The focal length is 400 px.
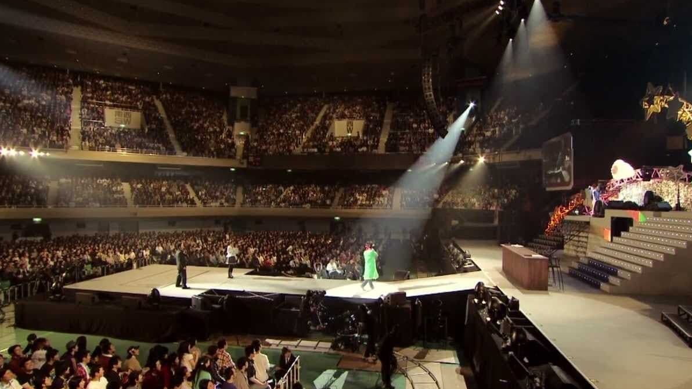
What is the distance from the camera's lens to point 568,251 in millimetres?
14908

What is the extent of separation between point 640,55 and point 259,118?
71.8ft

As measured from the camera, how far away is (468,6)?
13.1 metres

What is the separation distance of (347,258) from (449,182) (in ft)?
37.2

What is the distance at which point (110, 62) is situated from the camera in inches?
876

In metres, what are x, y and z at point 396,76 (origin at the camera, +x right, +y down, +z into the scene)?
(3.10, -7.27, 24.90)

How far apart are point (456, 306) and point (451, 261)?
4.24 m

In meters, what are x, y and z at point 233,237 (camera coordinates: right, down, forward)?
(-6.18, 2.35, 21.97)

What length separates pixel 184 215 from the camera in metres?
23.1

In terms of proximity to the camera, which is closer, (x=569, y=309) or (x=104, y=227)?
(x=569, y=309)

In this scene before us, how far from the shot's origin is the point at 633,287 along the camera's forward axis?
28.7 feet

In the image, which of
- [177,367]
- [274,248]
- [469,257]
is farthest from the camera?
[274,248]

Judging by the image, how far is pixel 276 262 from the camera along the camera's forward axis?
15835 mm

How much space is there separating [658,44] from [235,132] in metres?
22.6

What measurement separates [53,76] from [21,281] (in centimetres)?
1485

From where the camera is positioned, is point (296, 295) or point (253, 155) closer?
point (296, 295)

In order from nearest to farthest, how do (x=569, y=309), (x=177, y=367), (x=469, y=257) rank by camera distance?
(x=177, y=367), (x=569, y=309), (x=469, y=257)

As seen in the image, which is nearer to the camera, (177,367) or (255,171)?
(177,367)

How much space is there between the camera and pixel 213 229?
25446mm

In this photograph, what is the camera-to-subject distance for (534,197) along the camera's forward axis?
19212 mm

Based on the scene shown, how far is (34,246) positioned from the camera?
17.1m

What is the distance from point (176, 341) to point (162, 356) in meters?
4.15

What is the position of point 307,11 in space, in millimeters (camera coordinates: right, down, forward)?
(-2012, -9505, 20901)
